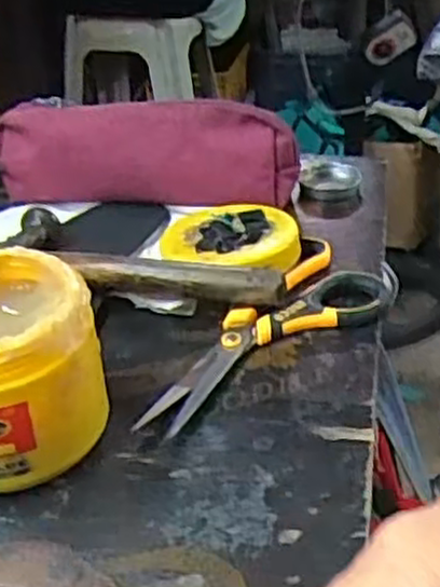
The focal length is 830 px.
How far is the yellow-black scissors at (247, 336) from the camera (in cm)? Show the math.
Edge pixels: (132, 429), (396, 276)
Real size parallel to the image plane ≈ 18.2 cm
Size in the image = sqrt((396 - 132)^2 + (429 - 276)^2) = 305 px
Depth = focal length * real size / size in the image = 830 * 18.2 / 305 = 49.5 cm
